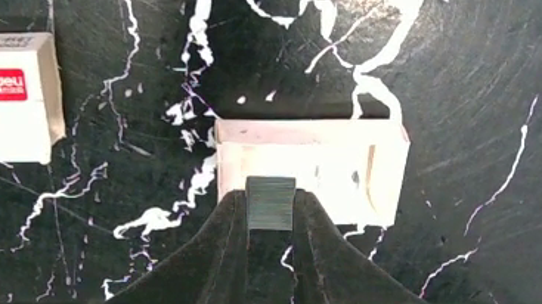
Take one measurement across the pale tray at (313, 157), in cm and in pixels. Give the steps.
Real size ≈ 5.3 cm
Opposite edges: (217, 171), (403, 172)
Apparent size = √((403 − 217)² + (172 − 171)²) = 186 px
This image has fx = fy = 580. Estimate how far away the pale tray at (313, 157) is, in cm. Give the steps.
Distance from the camera = focal length × real size / apparent size = 580 × 5.3 / 186 = 16.5 cm
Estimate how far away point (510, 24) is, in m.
0.16
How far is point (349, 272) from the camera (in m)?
0.09
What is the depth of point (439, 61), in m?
0.16
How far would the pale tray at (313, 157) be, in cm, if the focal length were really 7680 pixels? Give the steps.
Distance from the camera = focal length × real size / apparent size = 7680 × 5.3 / 186 = 218.8 cm
